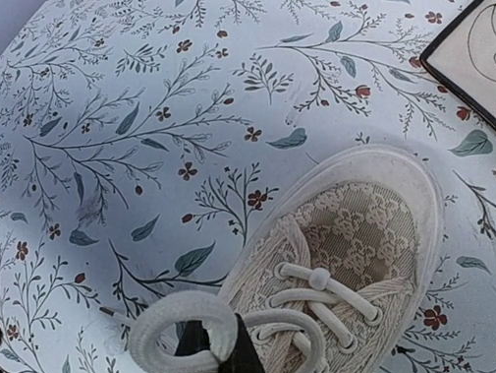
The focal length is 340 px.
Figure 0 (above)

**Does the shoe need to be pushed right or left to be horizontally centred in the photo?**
left

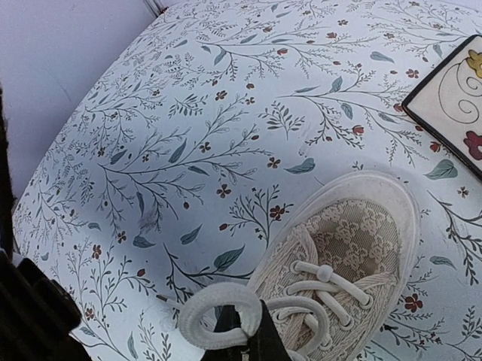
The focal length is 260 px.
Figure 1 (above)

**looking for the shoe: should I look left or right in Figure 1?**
right

